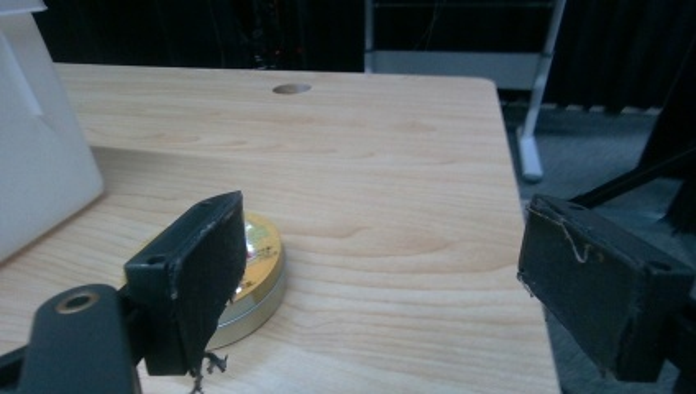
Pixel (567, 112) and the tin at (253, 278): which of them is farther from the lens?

It would be pixel (567, 112).

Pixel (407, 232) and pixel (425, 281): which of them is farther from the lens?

It would be pixel (407, 232).

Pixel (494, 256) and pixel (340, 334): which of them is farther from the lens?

It would be pixel (494, 256).

